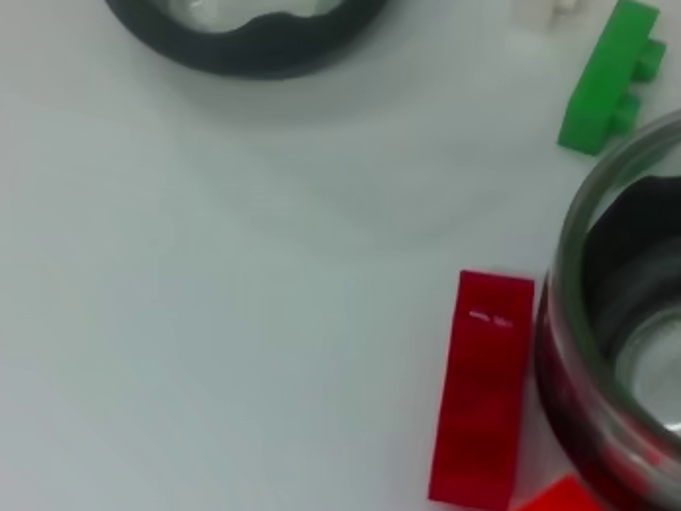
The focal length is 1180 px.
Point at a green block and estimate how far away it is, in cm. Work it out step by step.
Location: (625, 57)
Opposite edges: (585, 151), (648, 5)
Size in pixels = sqrt((648 - 585)^2 + (151 - 5)^2) = 159 px
Actual size ≈ 3.6 cm
Distance from the camera = focal length * actual size / size in pixels = 1180 * 3.6 / 159 = 26.7 cm
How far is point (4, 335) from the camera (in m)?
0.256
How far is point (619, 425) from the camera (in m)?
0.201
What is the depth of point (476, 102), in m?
0.274
